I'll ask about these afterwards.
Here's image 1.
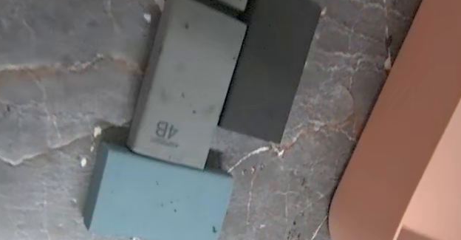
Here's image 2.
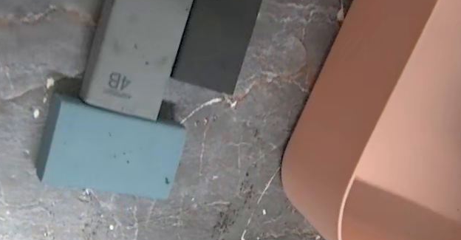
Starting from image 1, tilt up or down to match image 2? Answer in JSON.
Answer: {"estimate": "down"}
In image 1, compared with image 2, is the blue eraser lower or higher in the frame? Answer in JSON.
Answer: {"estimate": "lower"}
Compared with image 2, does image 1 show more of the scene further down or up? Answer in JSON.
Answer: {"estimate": "up"}
